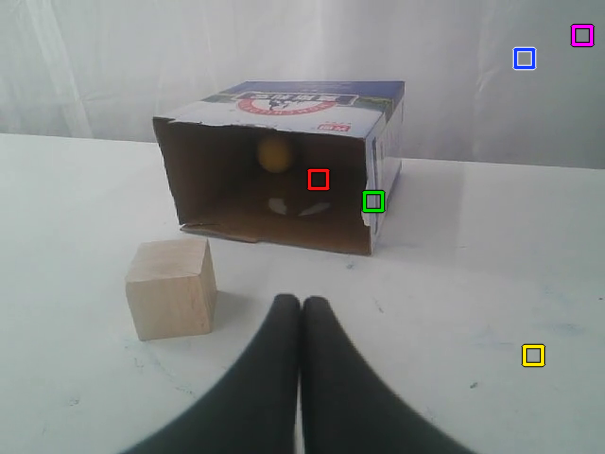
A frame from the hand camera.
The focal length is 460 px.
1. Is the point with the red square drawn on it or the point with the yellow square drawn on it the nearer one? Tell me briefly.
That would be the point with the yellow square drawn on it.
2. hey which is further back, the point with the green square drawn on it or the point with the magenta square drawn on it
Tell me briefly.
Looks like the point with the magenta square drawn on it.
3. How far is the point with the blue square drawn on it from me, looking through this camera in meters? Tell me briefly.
0.607 m from the camera.
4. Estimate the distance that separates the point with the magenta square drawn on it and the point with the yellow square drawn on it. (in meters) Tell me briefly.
My estimate is 0.430 m.
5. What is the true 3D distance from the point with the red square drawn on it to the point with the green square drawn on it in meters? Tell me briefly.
~0.197 m
